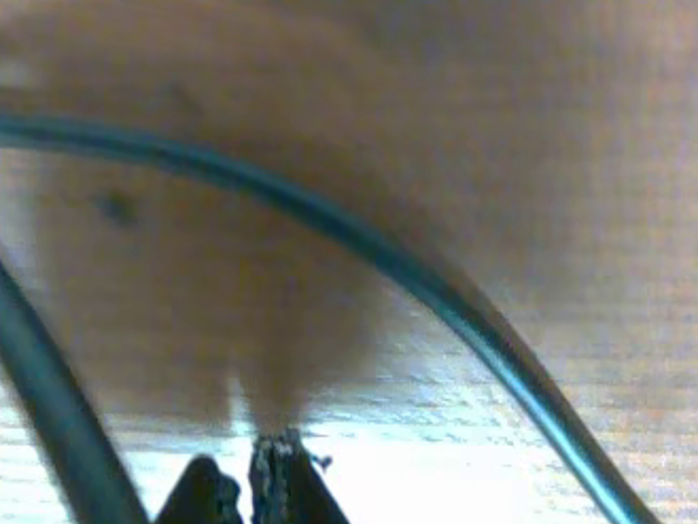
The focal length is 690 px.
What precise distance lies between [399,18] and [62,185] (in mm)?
53

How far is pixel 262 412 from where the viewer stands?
10.7cm

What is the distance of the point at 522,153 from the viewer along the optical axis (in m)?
0.103

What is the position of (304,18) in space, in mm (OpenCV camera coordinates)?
(-6, -34, 94)

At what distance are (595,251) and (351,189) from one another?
3.7cm

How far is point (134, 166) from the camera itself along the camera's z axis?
0.096 meters

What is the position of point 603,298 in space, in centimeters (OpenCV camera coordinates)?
(3.7, 0.5, 10.9)

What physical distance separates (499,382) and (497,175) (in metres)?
0.032

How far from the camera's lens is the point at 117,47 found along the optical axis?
92 mm

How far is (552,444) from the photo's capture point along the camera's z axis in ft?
0.375

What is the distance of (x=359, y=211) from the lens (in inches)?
4.00

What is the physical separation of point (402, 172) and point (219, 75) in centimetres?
2.9

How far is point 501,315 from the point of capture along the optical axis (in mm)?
108

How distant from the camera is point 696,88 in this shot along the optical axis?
0.340 ft

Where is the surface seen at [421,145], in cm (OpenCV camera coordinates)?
(1.0, -1.7, 10.1)

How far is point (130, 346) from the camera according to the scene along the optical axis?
10.2 centimetres

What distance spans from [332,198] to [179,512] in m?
0.048

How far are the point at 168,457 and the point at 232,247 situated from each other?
0.118 ft
